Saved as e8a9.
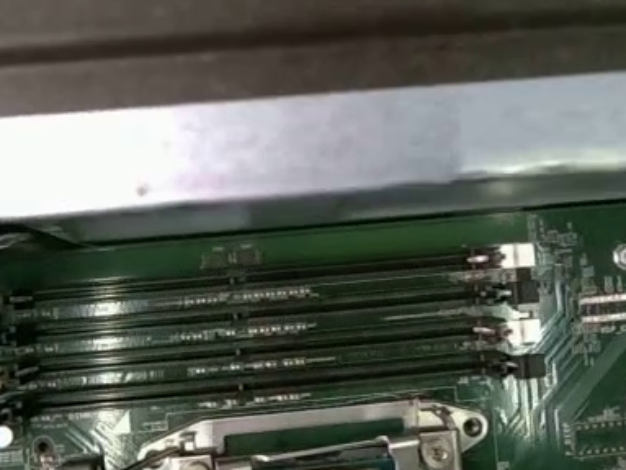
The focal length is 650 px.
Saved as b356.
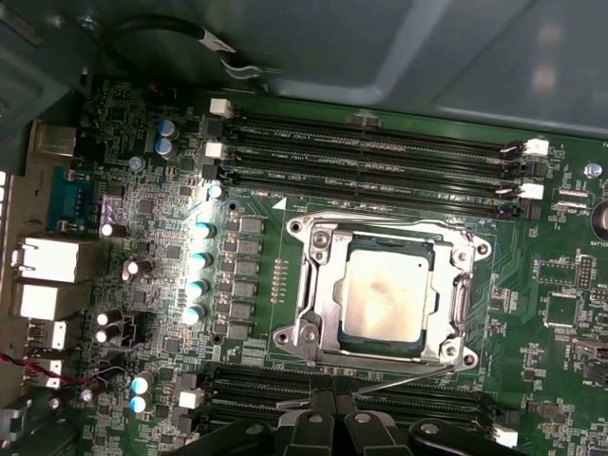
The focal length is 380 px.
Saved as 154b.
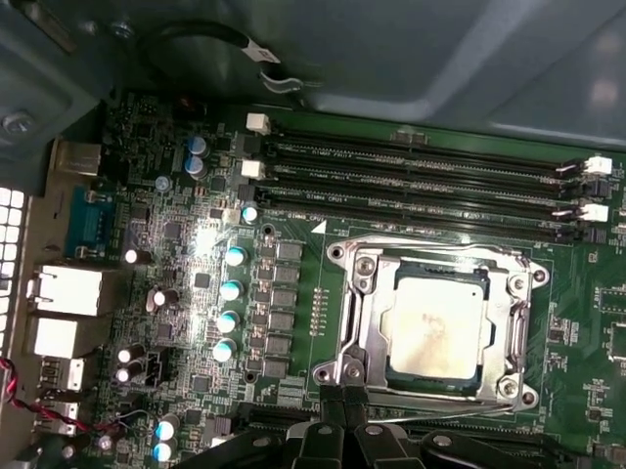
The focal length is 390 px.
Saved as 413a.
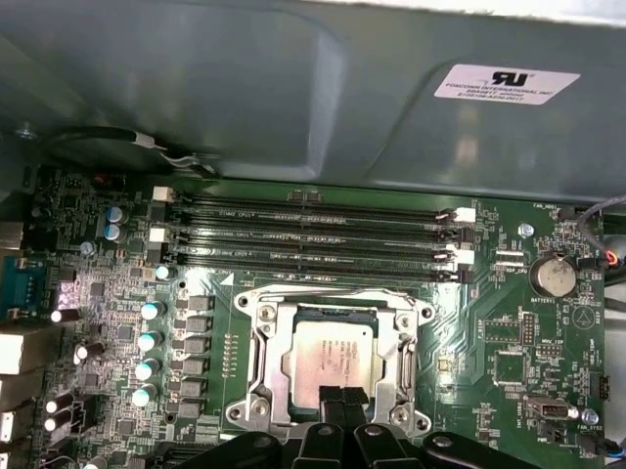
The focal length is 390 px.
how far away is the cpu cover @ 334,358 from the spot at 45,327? ~14.0 cm
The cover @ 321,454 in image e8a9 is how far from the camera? The cover @ 321,454 in image e8a9 sits about 18.5 cm away.
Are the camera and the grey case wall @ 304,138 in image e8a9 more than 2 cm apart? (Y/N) Y
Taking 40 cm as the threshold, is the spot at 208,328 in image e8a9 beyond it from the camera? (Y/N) N
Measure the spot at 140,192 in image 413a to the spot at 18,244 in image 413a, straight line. About 5.8 cm apart.
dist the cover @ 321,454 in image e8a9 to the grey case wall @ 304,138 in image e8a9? Estimated: 15.8 cm.
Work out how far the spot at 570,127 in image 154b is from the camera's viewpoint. 16.6 cm from the camera.
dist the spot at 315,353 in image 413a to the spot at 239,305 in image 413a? I'd say 4.5 cm.
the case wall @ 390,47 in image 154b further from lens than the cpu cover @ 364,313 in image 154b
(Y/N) N
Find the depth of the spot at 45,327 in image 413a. Maybe 18.4 cm.
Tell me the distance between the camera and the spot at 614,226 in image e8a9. Looks like 19.8 cm.
